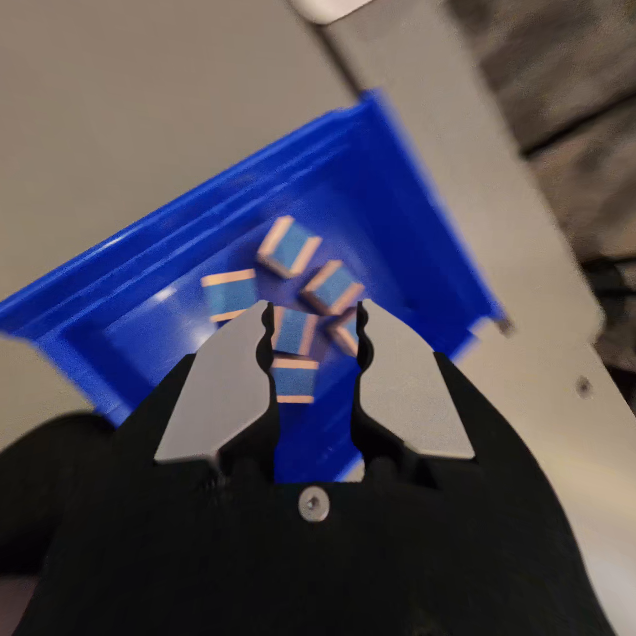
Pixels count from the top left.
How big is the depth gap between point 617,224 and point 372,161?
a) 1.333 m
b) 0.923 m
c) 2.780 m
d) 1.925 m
a)
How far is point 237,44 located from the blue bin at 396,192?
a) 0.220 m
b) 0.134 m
a)
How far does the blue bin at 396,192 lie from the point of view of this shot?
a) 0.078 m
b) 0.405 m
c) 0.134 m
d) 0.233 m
d)
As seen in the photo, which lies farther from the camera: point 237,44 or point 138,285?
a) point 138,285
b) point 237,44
b)
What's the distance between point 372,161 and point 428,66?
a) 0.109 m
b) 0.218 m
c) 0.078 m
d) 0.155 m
b)
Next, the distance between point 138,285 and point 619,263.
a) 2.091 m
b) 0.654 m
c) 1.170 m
a)
